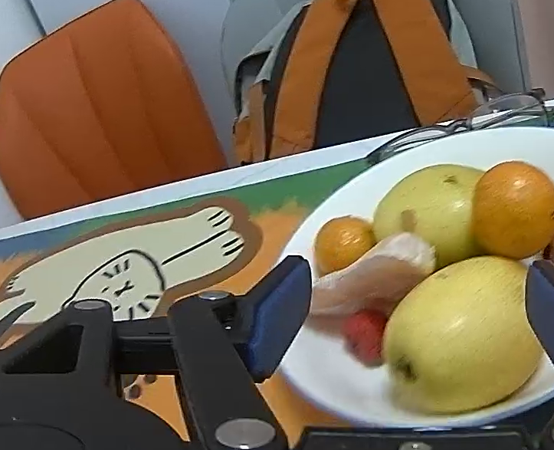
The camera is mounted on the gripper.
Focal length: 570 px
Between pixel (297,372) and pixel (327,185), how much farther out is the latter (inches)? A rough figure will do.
My estimate is 7 inches.
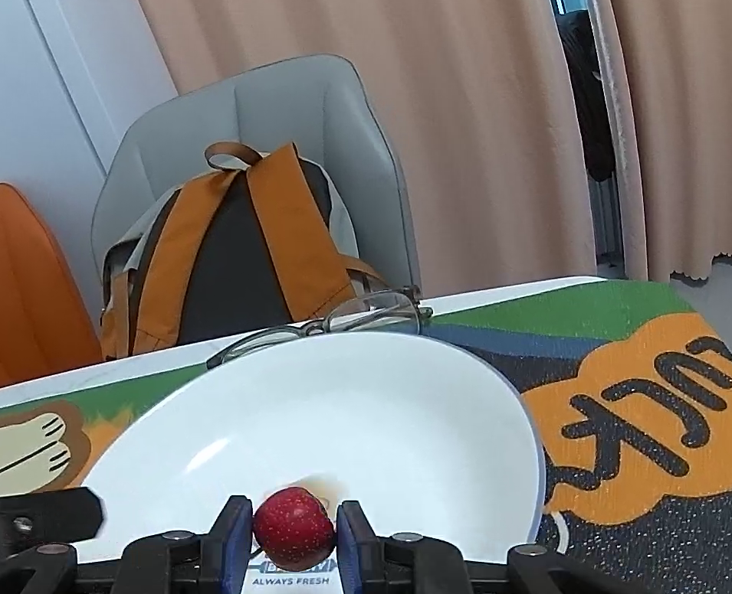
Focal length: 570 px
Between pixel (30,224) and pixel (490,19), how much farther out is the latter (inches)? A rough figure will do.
My estimate is 13 inches.
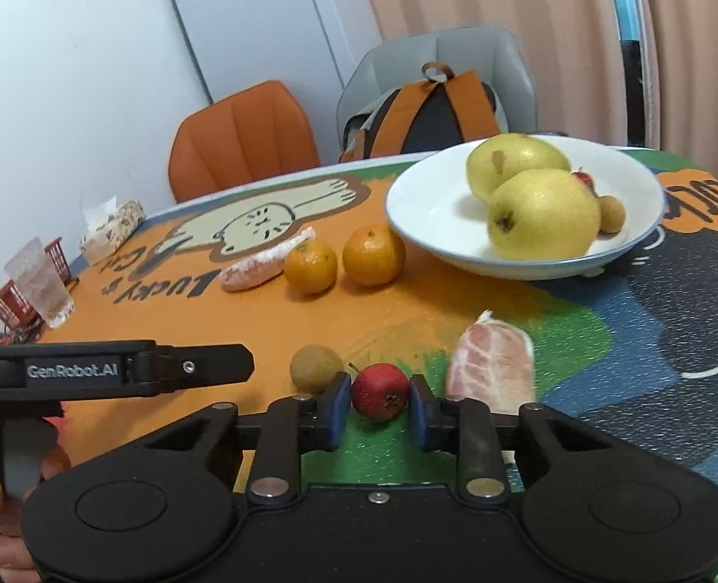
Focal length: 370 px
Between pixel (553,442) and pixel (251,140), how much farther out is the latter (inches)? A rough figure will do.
My estimate is 38 inches.
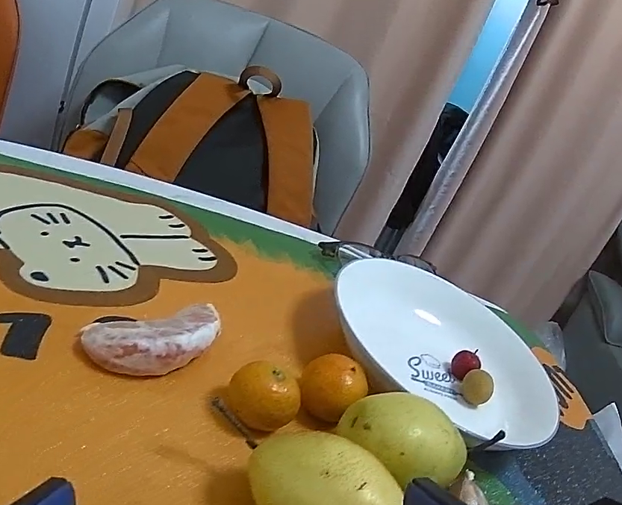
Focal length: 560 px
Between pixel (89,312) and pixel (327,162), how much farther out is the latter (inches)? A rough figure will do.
My estimate is 20 inches.
